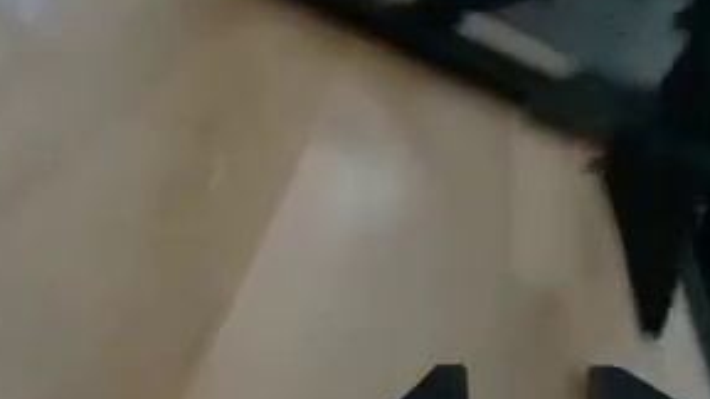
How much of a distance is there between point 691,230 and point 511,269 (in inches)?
5.14

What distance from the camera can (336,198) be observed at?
16.51 inches

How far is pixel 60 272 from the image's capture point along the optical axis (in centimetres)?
30.6

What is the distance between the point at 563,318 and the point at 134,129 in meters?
0.233

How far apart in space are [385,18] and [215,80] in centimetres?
18.9

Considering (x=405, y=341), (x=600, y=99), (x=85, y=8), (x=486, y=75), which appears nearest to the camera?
(x=600, y=99)

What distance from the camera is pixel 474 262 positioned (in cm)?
41.8

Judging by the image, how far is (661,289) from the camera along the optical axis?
316 millimetres

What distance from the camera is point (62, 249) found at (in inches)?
12.43

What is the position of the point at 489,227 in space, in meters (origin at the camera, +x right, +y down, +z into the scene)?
(0.078, 0.017, 0.455)

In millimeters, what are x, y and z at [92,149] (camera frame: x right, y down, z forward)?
(-115, -22, 378)

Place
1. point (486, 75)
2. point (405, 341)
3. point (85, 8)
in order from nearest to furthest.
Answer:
point (405, 341), point (85, 8), point (486, 75)

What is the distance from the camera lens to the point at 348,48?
60.0 cm

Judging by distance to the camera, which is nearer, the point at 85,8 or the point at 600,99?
the point at 600,99

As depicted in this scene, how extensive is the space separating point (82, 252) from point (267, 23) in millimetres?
302

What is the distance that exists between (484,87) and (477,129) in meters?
0.082

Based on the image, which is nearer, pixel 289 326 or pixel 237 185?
pixel 289 326

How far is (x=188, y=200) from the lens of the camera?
0.372m

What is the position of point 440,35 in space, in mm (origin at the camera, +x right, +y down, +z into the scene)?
(69, -129, 640)

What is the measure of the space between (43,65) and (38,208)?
118mm

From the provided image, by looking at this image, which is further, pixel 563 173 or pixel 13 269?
pixel 563 173

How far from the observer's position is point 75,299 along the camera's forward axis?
0.973 ft

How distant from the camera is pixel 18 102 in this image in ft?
1.269
